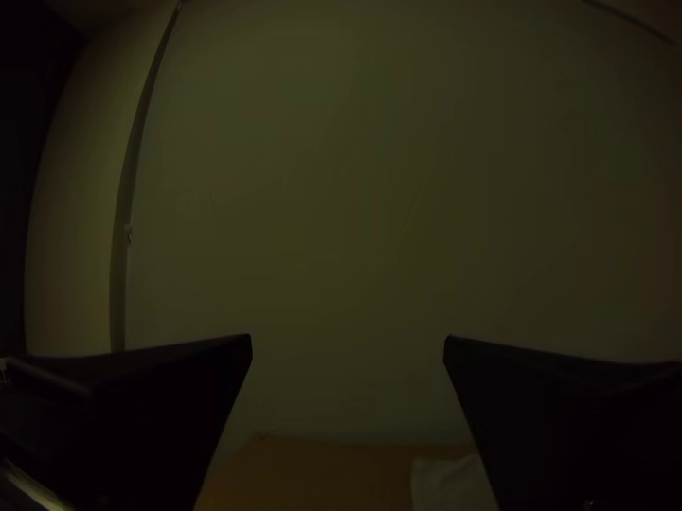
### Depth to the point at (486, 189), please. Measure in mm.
577 millimeters

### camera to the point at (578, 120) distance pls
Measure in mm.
564 millimeters

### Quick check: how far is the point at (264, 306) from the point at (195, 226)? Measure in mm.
228 millimeters

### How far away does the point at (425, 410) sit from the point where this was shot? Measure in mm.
549 millimeters

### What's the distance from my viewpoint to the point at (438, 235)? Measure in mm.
580 millimeters

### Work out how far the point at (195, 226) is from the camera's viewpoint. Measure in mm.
640 millimeters

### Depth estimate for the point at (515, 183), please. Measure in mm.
571 millimeters

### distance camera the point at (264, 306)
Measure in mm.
605 millimeters

